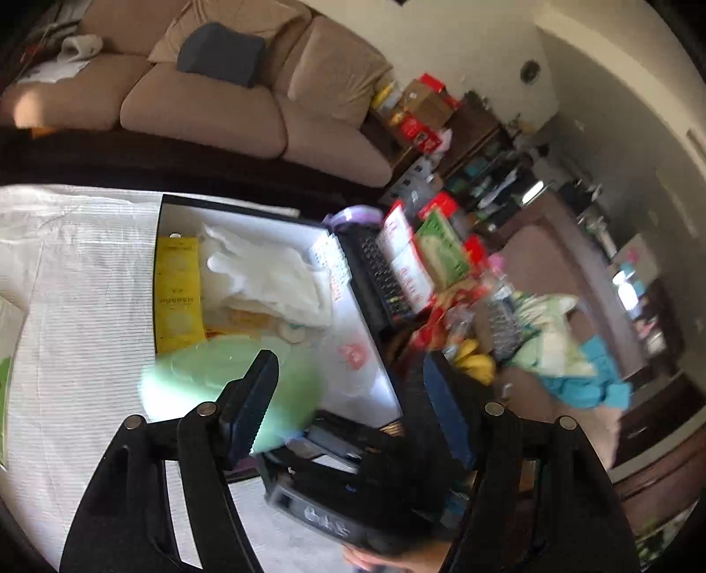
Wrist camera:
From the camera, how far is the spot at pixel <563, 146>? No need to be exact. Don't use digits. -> Two hundred thirty centimetres.
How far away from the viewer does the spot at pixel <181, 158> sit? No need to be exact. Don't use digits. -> Seventy-two centimetres.
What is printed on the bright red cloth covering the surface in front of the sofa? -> The cloth in front of the sofa is white, not bright red.
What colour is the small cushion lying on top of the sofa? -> Dark grey
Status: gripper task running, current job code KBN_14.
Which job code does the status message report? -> The status message reports job code KBN_14.
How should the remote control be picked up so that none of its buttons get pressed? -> Grip it by its sides
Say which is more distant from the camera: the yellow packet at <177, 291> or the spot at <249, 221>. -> The spot at <249, 221>.
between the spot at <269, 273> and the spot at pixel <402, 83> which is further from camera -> The spot at pixel <402, 83>.
